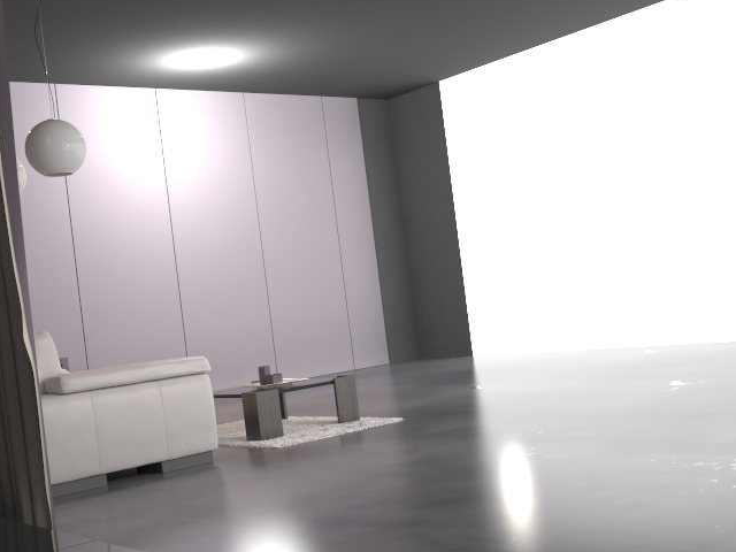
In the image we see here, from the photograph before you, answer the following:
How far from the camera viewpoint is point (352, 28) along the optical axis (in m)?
8.55

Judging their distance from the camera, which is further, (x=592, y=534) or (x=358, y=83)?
(x=358, y=83)

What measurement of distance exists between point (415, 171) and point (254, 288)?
241 centimetres

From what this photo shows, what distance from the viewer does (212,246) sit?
1007 cm

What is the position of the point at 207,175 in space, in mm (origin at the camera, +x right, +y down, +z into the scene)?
(-1587, -996, 10117)

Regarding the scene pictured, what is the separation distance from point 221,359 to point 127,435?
5.23m

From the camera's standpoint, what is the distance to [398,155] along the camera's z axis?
1168 cm

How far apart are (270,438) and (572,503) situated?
2765 millimetres

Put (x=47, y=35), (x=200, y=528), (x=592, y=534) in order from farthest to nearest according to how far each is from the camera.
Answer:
(x=47, y=35) → (x=200, y=528) → (x=592, y=534)

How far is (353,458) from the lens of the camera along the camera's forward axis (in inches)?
183

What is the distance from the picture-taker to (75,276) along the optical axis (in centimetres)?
916

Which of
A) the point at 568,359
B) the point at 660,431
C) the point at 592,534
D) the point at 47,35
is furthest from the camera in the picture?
the point at 568,359

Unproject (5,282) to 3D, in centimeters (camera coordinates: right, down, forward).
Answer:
(-92, 2, 260)

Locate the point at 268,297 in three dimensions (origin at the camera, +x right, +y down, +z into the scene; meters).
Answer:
(-1.02, 0.22, 10.43)

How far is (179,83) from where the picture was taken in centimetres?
976

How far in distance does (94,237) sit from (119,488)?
5054mm

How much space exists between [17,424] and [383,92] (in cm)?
904

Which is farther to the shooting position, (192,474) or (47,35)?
(47,35)

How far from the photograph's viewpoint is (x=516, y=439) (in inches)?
180

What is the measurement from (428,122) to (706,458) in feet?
26.4

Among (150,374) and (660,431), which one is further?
(150,374)

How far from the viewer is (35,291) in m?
8.91

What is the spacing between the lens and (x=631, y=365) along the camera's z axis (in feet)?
24.8
